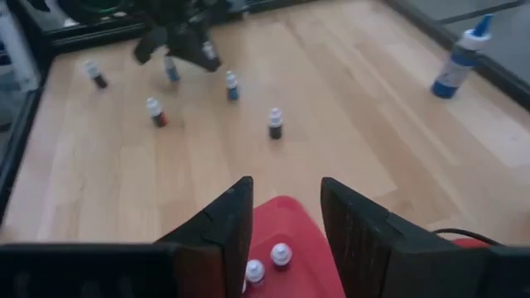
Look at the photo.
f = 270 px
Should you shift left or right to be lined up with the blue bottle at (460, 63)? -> right
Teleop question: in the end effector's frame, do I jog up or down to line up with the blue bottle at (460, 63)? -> up
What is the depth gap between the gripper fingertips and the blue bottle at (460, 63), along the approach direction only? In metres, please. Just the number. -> 0.282
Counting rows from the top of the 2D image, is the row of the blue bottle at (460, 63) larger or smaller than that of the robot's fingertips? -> smaller
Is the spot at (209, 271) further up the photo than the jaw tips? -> no
